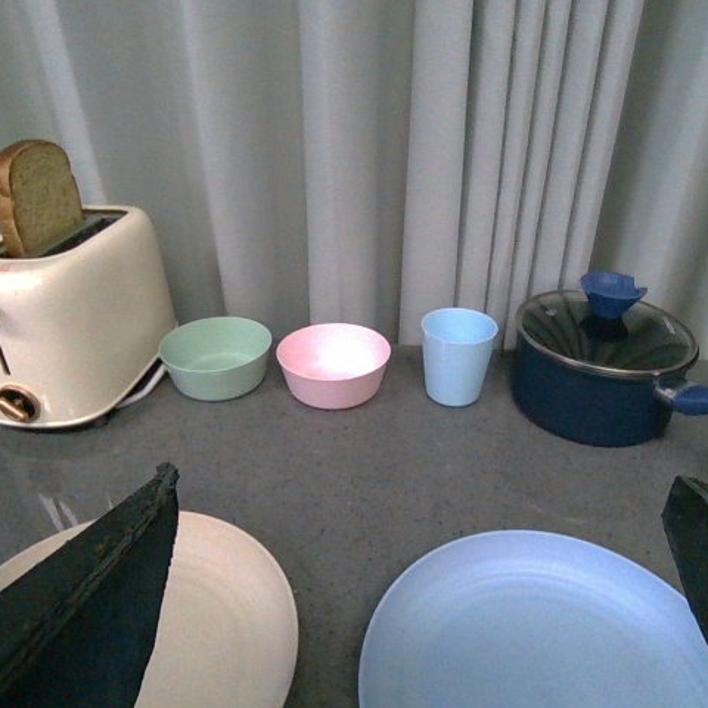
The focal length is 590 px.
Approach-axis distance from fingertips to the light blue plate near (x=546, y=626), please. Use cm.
16.8
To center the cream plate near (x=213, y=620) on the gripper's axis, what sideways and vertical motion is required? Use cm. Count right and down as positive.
[-11.0, +26.6]
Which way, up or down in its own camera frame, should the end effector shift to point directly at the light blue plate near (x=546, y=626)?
down
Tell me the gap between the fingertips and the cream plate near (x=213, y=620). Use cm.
33.3
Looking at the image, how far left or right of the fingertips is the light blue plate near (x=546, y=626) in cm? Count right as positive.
+10.7
